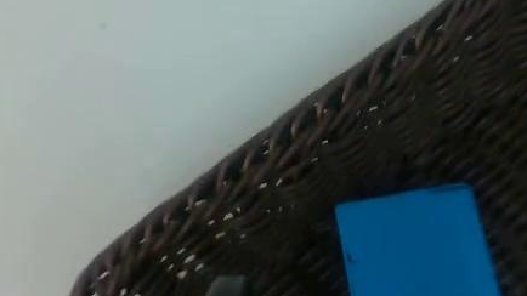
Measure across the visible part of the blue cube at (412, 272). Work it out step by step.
Physical size ≈ 5.0 cm
Edges: (347, 285), (492, 258)
Size in the image = √((492 − 347)² + (285 − 258)²) = 147 px
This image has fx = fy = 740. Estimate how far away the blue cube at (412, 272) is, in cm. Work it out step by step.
Distance from the camera = focal length × physical size / size in the image = 740 × 5.0 / 147 = 25.2 cm
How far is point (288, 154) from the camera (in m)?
0.28
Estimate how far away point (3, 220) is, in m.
0.35
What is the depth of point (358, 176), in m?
0.31
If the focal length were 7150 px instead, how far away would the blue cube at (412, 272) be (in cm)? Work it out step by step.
Distance from the camera = focal length × physical size / size in the image = 7150 × 5.0 / 147 = 243.2 cm
